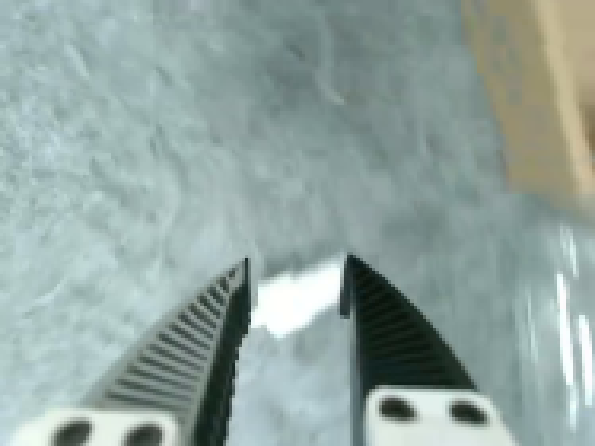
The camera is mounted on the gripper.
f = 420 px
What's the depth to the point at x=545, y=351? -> Roughly 18.7 cm.
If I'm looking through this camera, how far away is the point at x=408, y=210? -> Roughly 17.7 cm.
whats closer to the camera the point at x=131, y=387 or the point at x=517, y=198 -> The point at x=131, y=387.
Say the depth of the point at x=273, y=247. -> Roughly 18.4 cm.
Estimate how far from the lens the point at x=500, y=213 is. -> Roughly 17.5 cm.
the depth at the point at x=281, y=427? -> Roughly 20.5 cm.
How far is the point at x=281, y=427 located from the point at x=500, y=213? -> Roughly 14.2 cm.
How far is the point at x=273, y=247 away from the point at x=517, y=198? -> Roughly 10.4 cm.
